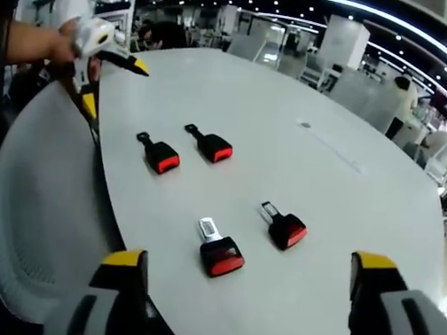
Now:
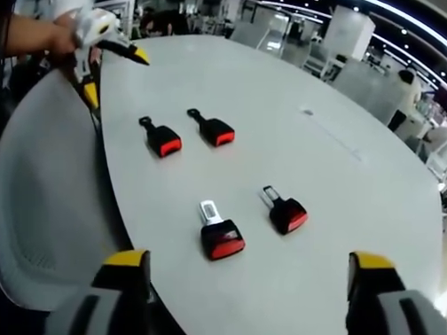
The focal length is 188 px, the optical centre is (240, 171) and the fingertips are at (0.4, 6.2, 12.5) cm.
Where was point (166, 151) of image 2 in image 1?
[164, 167]
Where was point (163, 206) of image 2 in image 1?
[162, 223]
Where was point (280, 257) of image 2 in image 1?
[280, 272]
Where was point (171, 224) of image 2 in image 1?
[170, 241]
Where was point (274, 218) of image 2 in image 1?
[273, 234]
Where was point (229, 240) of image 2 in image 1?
[228, 257]
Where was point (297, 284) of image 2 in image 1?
[297, 297]
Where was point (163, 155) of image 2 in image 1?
[161, 172]
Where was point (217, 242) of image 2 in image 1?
[216, 259]
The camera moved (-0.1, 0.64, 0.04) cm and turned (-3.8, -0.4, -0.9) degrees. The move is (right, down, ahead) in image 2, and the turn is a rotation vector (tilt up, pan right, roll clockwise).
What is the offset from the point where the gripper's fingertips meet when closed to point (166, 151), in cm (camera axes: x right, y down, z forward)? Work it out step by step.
Match in image 1: (164, 167)
Lens distortion: small
Corrected for the turn = (164, 167) rotated by (3.8, 0.4, 0.9) degrees = (165, 153)
Disparity in y = 153 - 151 = 2 px, too small to triangulate
Depth by eye ≈ 31.8 cm
Right of the camera ≈ -13.4 cm
Down from the camera ≈ -3.7 cm
Offset = (right, down, depth) - fingertips = (-13.4, -3.7, 31.8) - (0.4, 6.2, 12.5) = (-13.8, -9.9, 19.3) cm
If I closed now, would that point be between the fingertips? no
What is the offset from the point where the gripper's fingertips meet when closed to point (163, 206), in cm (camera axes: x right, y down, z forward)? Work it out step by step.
Match in image 1: (162, 223)
Lens distortion: small
Corrected for the turn = (162, 223) rotated by (3.8, 0.4, 0.9) degrees = (164, 208)
Disparity in y = 208 - 206 = 2 px, too small to triangulate
Depth by eye ≈ 26.4 cm
Right of the camera ≈ -11.7 cm
Down from the camera ≈ 5.4 cm
Offset = (right, down, depth) - fingertips = (-11.7, 5.4, 26.4) - (0.4, 6.2, 12.5) = (-12.1, -0.8, 13.9) cm
If I closed now, would that point be between the fingertips? no
